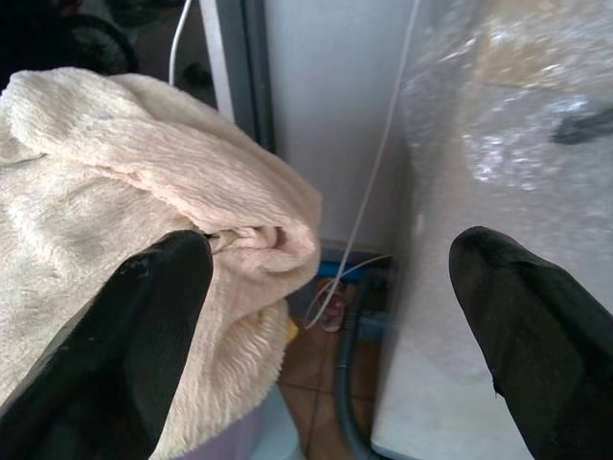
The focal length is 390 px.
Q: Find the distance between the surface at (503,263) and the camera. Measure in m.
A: 0.078 m
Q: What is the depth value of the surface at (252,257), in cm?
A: 22.5 cm
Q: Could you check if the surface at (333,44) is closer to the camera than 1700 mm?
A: yep
